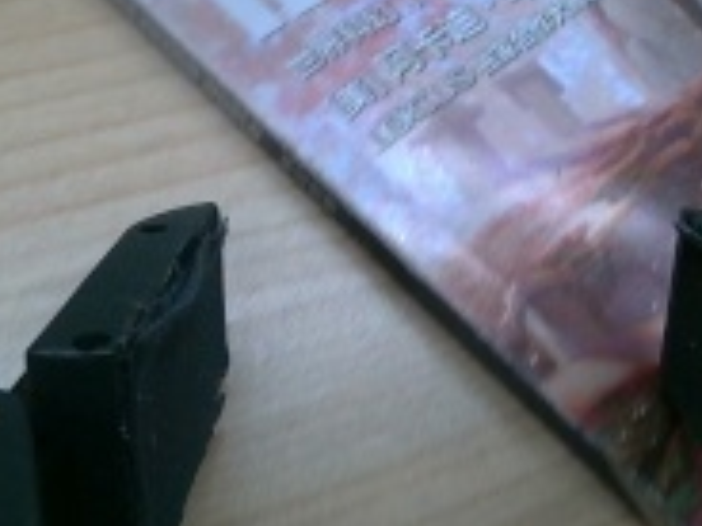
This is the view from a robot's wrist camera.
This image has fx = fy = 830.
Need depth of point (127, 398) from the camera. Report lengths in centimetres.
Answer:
~7 centimetres
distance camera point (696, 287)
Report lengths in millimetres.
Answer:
~85 millimetres
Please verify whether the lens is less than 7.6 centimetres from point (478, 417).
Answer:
no
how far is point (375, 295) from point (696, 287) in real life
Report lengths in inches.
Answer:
~2 inches
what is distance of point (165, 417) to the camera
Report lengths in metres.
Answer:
~0.08 metres
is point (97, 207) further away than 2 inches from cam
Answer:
yes
